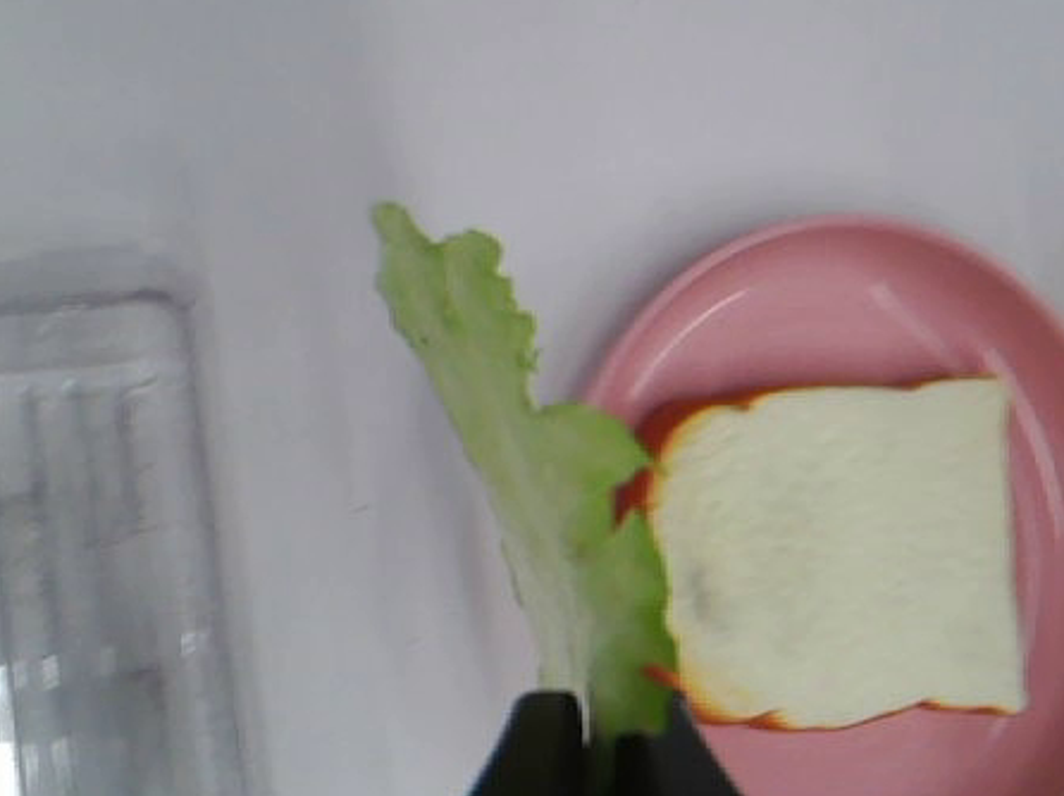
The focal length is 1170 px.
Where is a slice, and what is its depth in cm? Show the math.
Location: (831, 520)
Edges: (820, 390), (842, 725)
Span in the image = √((842 - 820)² + (725 - 390)²) = 336 px
Real span ≈ 10.1 cm
Distance = focal length × real span / span in the image = 1170 × 10.1 / 336 = 35.2 cm
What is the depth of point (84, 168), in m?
0.309
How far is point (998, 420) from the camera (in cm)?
38.3
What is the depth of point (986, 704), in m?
0.371
